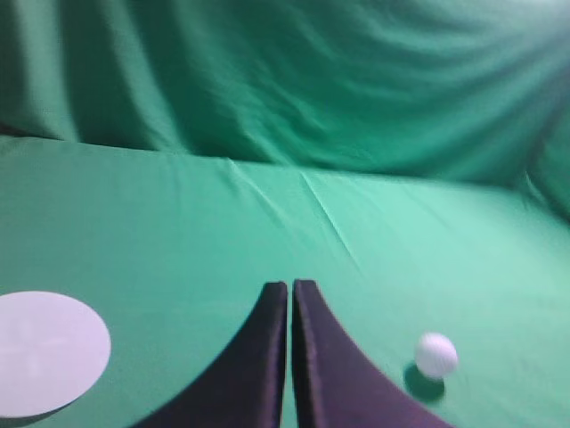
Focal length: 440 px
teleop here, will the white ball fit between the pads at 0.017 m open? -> no
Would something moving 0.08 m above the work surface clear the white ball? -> yes
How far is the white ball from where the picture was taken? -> around 0.408 m
